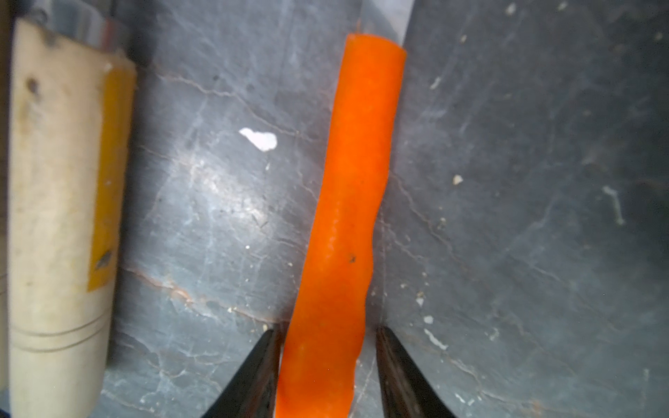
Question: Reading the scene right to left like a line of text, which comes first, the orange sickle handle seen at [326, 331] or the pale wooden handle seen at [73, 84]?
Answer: the orange sickle handle

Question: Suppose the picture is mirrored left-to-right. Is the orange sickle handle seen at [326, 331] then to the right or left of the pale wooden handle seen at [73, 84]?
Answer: left

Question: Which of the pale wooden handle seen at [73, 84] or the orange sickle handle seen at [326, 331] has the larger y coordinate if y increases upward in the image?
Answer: the pale wooden handle

